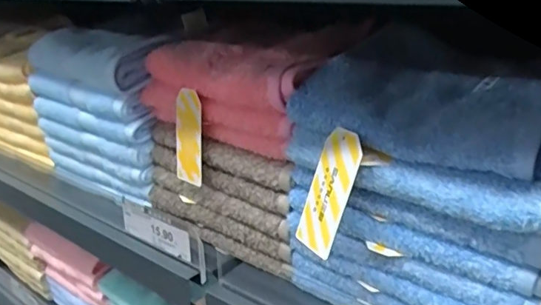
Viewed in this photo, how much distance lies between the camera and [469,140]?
0.298 meters

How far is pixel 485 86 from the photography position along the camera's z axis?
364 millimetres

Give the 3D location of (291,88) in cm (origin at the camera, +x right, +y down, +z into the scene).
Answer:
(1.6, -4.7, 38.0)

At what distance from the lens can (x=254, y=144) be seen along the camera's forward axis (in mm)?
426

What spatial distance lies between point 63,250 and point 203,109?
0.501 meters

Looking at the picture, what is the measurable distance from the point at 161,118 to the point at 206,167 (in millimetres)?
86

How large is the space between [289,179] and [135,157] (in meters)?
0.199

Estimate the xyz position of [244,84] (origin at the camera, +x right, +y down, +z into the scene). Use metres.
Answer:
(-0.021, -0.054, 0.410)

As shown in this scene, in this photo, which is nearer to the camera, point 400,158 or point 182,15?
point 400,158

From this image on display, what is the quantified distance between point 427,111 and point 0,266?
3.282 feet

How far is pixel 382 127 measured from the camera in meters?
0.333

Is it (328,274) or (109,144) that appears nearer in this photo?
(328,274)

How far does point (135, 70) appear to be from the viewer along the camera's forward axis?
503mm

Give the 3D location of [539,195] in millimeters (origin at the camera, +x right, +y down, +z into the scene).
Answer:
(139, 22, 265)

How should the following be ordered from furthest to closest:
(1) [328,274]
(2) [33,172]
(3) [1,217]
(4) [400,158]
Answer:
(3) [1,217] > (2) [33,172] > (1) [328,274] > (4) [400,158]

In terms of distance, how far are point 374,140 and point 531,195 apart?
9.9cm

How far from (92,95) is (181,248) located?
0.183 metres

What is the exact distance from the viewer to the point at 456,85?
37.1 centimetres

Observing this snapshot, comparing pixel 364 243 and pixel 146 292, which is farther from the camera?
pixel 146 292

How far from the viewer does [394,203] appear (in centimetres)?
33.7

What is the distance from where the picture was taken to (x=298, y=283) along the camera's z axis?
429 mm

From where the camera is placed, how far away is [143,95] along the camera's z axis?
0.507 m

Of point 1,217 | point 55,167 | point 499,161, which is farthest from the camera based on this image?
point 1,217
